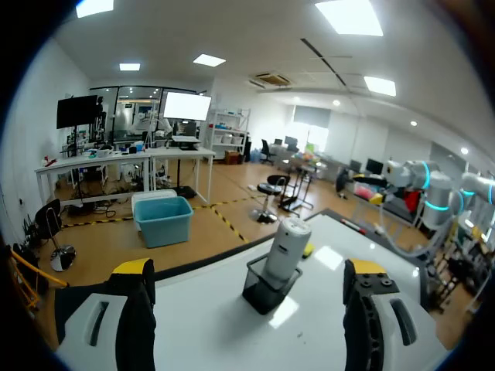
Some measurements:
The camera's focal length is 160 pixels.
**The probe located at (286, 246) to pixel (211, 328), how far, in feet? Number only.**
0.7

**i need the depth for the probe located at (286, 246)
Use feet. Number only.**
0.7

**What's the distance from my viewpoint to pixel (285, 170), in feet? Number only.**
16.2

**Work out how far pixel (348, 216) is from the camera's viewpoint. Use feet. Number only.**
9.0

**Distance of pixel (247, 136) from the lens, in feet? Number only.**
16.7

